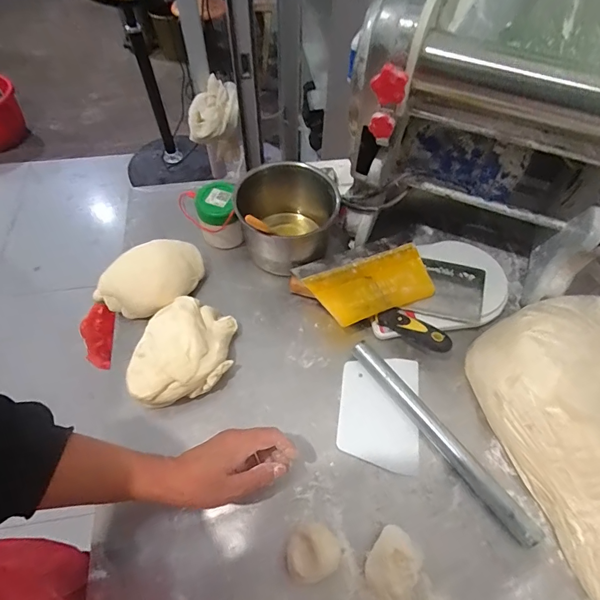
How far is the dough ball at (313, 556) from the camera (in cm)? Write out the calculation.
Opposite edges: (312, 522), (312, 583)
Real size ≈ 6.4 cm
Apparent size = 583 − 522 = 61 px
Focal length ≈ 390 px
Depth = focal length × real size / apparent size = 390 × 6.4 / 61 = 40.9 cm
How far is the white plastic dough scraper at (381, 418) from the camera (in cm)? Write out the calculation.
Opposite edges: (390, 358), (390, 471)
Real size ≈ 15.1 cm
Apparent size = 471 − 358 = 113 px
Depth = focal length × real size / apparent size = 390 × 15.1 / 113 = 52.1 cm
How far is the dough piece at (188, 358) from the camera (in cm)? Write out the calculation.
Opposite edges: (198, 299), (145, 404)
Real size ≈ 15.9 cm
Apparent size = √((198 − 145)² + (404 − 299)²) = 118 px
Depth = focal length × real size / apparent size = 390 × 15.9 / 118 = 52.6 cm
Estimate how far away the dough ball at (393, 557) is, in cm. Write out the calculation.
Opposite edges: (393, 524), (393, 599)
Real size ≈ 8.0 cm
Apparent size = 599 − 524 = 75 px
Depth = focal length × real size / apparent size = 390 × 8.0 / 75 = 41.6 cm
